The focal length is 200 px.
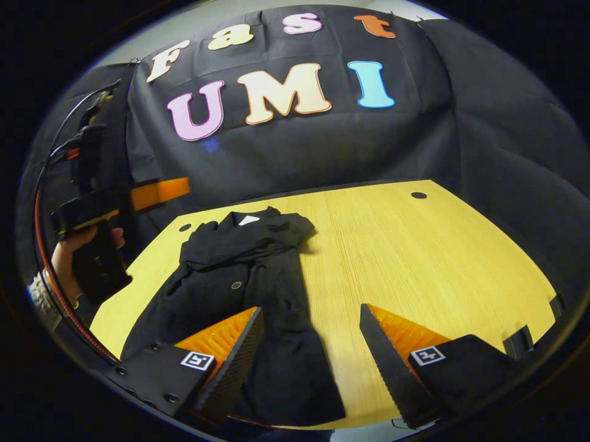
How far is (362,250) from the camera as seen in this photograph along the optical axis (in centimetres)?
37.0

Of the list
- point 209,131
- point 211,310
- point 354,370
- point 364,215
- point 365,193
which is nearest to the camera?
point 354,370

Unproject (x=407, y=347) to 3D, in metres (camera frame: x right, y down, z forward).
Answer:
(0.057, 0.071, 0.071)

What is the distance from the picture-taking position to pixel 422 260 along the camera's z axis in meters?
0.304

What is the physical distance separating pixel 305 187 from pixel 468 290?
728mm

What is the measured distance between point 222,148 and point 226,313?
74.7 centimetres

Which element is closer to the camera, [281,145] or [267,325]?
[267,325]

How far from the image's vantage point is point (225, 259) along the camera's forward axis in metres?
0.367

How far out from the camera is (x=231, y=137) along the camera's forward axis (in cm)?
75.2

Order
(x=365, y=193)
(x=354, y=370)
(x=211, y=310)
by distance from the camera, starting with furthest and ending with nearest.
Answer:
(x=365, y=193), (x=211, y=310), (x=354, y=370)

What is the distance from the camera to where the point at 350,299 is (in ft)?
0.888

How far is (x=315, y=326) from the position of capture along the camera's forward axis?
238 millimetres

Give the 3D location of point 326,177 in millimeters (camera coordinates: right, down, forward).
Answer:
(130, -211, 822)

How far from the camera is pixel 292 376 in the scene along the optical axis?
0.165 m

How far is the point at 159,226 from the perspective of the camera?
2.963 ft

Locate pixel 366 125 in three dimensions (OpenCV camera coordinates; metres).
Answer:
(0.280, -0.449, 0.705)

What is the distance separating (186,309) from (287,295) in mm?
187

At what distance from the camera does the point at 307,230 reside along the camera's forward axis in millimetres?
447

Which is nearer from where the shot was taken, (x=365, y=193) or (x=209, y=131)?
(x=365, y=193)

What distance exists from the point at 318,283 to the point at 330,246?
4.42 inches

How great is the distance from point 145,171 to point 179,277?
0.793 meters

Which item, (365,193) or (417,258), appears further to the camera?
(365,193)

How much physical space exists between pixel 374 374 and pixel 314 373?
70 mm
